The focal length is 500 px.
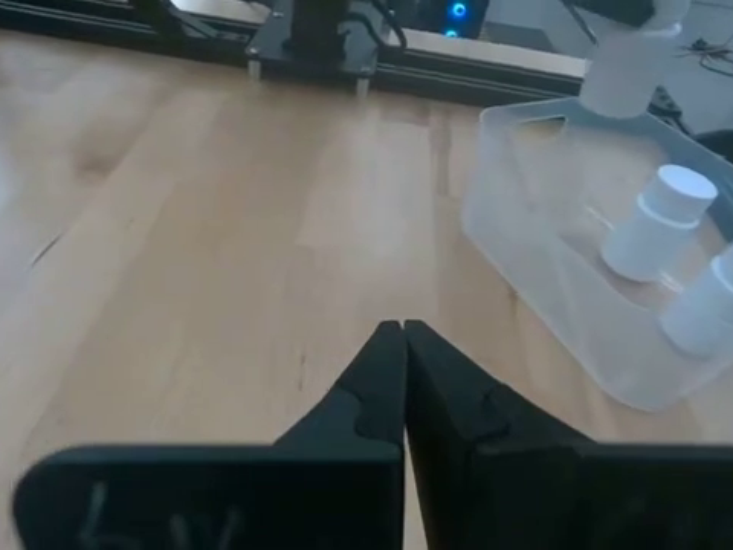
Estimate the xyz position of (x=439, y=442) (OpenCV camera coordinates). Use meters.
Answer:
(0.011, 0.025, 0.075)

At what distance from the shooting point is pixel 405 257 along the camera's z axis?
0.337 metres

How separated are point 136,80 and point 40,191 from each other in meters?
0.181

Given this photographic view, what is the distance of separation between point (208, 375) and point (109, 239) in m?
0.123

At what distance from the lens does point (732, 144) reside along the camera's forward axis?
471 millimetres

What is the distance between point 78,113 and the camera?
15.87 inches

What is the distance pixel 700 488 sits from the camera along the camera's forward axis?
3.6 centimetres

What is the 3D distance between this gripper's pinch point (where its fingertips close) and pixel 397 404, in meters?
0.038

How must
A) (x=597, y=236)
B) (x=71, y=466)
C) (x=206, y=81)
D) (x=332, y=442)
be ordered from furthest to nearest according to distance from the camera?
(x=206, y=81) > (x=597, y=236) > (x=332, y=442) > (x=71, y=466)

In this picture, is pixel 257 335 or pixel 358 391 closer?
pixel 358 391

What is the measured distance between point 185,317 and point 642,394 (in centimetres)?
25.1

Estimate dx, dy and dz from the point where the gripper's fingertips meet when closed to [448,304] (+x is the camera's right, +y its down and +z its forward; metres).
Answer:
(0.043, -0.001, 0.201)

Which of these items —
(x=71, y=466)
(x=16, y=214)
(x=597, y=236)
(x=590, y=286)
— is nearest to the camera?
(x=71, y=466)

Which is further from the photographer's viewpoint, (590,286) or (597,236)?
(597,236)

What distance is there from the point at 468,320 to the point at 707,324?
0.134 meters

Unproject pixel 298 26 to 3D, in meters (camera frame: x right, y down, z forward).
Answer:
(-0.066, -0.242, 0.485)

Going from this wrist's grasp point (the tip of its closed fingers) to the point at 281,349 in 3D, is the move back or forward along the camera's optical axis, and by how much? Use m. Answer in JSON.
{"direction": "forward", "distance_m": 0.159}

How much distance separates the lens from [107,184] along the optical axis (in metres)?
0.346

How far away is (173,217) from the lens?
1.081 feet

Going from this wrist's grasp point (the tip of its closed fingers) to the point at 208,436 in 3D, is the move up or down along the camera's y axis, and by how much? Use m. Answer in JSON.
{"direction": "down", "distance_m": 0.055}

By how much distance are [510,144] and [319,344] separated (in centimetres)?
18.2

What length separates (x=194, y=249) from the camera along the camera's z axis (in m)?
0.311

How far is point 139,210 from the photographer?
1.085 feet

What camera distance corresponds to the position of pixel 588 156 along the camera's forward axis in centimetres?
40.1

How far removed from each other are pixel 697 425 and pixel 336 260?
0.225 metres

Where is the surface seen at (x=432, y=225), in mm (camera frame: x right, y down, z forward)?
(48, -36, 366)

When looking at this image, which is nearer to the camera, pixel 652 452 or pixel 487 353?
pixel 652 452
